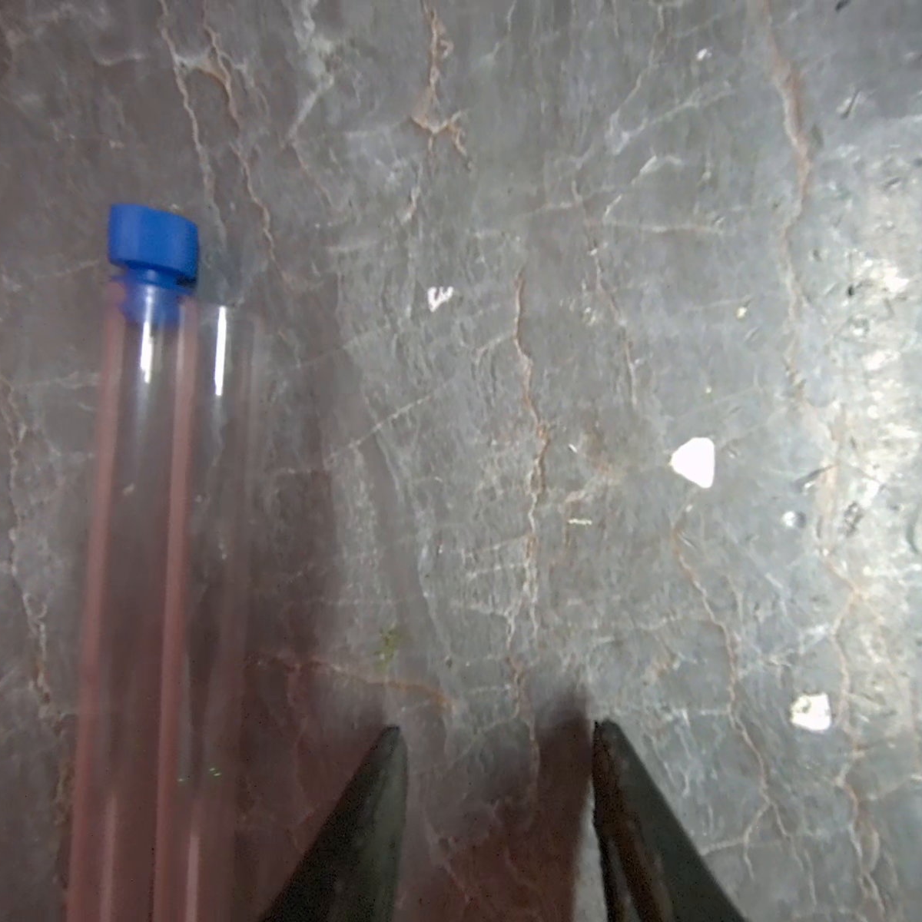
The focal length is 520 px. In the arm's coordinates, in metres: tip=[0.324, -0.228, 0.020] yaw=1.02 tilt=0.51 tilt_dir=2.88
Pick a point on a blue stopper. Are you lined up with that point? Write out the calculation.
Blue stopper: pixel (153, 240)
Going straight down, the gripper lands at: (510, 726)
Offset right in the picture ~ -0.064 m
Offset up in the picture ~ 0.090 m
Picture right, in the arm's axes = (cos(yaw), sin(yaw)) = (cos(1.02), sin(1.02)) = (0.523, 0.852)
Picture up, in the arm's axes = (-sin(yaw), cos(yaw)) = (-0.852, 0.523)
Move = offset right * picture right + offset up * picture up = -0.064 * (0.523, 0.852) + 0.090 * (-0.852, 0.523) = (-0.110, -0.007) m
New position = tip + move = (0.324, -0.228) + (-0.110, -0.007) = (0.214, -0.235) m
Length of the move = sqrt((-0.110)**2 + (-0.007)**2) = 0.110 m
Lined up (within 0.02 m)? 0.110 >= 0.02, so no
